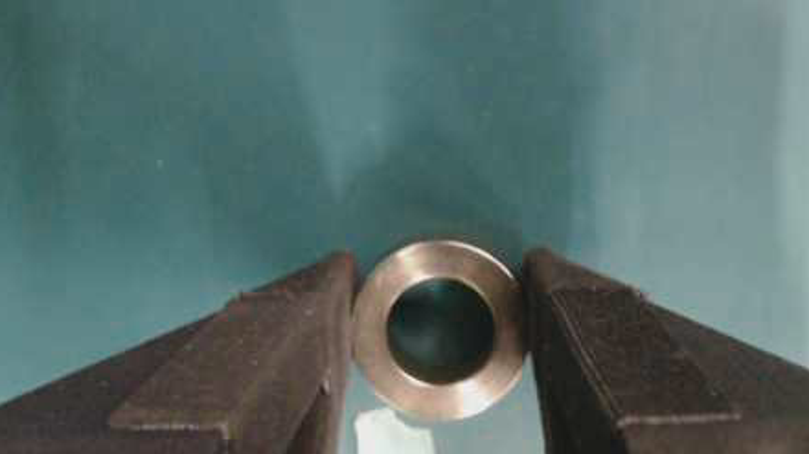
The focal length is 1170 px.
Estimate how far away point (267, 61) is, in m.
0.146
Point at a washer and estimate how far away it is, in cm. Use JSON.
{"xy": [440, 329], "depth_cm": 15.2}
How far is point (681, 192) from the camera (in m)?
0.150
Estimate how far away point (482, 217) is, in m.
0.150
